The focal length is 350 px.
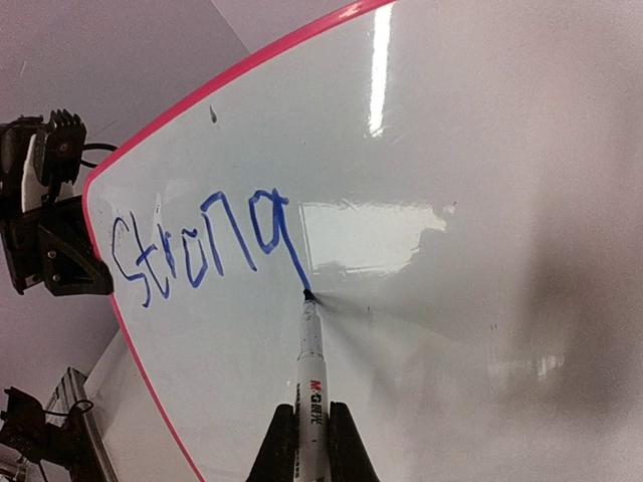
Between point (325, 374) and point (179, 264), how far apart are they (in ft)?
0.341

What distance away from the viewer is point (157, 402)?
227 mm

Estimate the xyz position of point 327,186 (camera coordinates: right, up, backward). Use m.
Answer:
(0.005, 0.020, -0.123)

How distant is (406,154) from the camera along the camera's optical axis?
4.20 inches

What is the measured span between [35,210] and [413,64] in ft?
0.934

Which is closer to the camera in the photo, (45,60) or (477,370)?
(477,370)

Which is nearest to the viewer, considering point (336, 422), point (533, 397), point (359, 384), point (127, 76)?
point (336, 422)

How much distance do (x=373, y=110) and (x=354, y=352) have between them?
9.2 cm

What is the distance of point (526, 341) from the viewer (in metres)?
0.101

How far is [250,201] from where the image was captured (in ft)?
0.458

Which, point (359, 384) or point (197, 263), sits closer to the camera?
point (359, 384)

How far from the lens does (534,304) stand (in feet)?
0.320

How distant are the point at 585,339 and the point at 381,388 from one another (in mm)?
82

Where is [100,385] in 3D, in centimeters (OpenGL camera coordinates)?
(-37.7, -25.4, -49.8)

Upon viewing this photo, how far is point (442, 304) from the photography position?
0.370 feet

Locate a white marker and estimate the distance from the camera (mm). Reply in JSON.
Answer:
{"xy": [308, 392], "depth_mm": 92}

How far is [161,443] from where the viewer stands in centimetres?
35.5

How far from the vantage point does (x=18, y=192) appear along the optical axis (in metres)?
0.238
